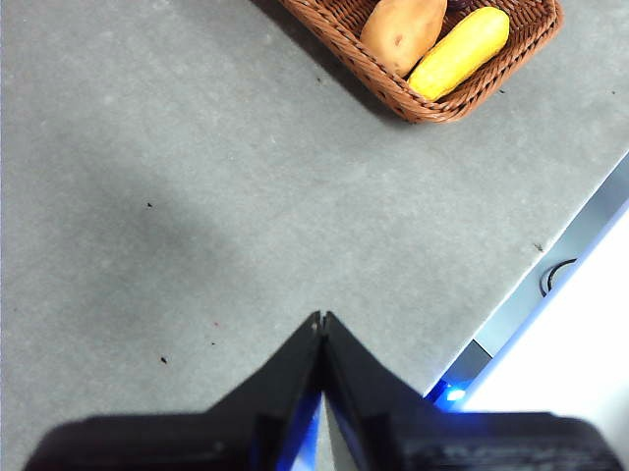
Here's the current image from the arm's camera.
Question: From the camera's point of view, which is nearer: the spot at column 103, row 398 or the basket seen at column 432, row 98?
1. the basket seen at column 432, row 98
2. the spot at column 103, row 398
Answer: 2. the spot at column 103, row 398

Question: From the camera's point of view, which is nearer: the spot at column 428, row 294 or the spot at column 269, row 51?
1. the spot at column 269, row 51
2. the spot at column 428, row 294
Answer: 2. the spot at column 428, row 294

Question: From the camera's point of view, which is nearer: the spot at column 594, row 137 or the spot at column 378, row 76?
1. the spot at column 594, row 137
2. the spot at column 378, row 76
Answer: 2. the spot at column 378, row 76

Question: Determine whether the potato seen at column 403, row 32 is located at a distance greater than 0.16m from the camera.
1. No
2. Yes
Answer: 2. Yes

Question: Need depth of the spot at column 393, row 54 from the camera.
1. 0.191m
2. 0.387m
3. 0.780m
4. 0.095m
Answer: 2. 0.387m

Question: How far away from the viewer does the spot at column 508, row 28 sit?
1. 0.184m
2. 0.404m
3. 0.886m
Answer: 2. 0.404m

